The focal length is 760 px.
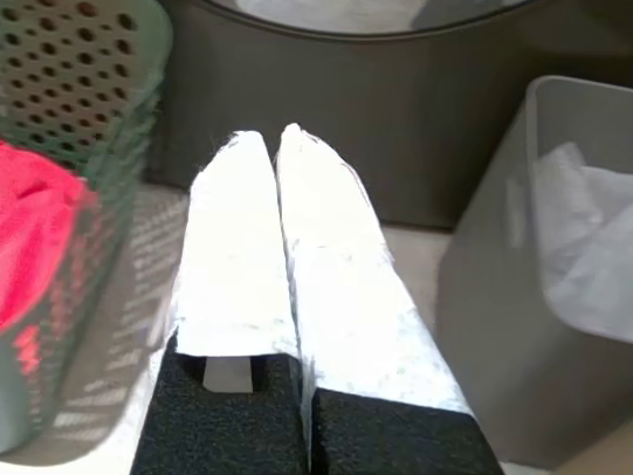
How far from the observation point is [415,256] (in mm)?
930

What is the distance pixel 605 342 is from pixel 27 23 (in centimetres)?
56.4

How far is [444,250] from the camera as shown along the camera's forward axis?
937mm

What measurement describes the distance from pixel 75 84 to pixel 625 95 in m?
0.52

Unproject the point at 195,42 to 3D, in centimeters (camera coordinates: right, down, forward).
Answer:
(-11.4, -18.5, 70.3)

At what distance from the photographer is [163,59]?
612 mm

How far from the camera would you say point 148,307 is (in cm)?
82.2

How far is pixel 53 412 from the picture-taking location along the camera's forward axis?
73.5cm

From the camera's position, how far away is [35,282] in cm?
64.0

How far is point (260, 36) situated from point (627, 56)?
33.0 centimetres

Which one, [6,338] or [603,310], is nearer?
[6,338]

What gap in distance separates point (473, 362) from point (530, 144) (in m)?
0.21

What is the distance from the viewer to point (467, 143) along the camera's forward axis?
81.0 cm

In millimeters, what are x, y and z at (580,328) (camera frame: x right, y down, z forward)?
(184, 62, 574)

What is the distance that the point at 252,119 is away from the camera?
0.79 meters

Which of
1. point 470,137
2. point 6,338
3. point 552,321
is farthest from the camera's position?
point 470,137

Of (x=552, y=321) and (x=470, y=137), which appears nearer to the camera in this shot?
(x=552, y=321)

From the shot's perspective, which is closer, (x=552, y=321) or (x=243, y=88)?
(x=552, y=321)

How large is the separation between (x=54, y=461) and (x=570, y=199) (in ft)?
1.74

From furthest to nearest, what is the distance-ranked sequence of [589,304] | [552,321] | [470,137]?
[470,137], [589,304], [552,321]

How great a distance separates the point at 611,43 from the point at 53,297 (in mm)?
524

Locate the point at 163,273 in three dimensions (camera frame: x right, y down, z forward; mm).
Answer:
(-172, 38, 843)

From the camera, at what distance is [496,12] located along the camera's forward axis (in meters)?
0.65
